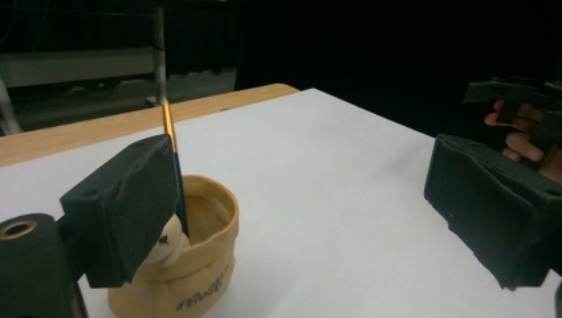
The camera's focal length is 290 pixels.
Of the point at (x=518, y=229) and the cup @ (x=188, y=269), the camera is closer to the point at (x=518, y=229).
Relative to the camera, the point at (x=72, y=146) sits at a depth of 14 inches.
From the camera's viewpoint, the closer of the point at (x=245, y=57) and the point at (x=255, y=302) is the point at (x=255, y=302).
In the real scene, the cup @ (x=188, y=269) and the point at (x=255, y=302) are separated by 3 inches, point to point.
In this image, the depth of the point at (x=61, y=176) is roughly 11 inches.
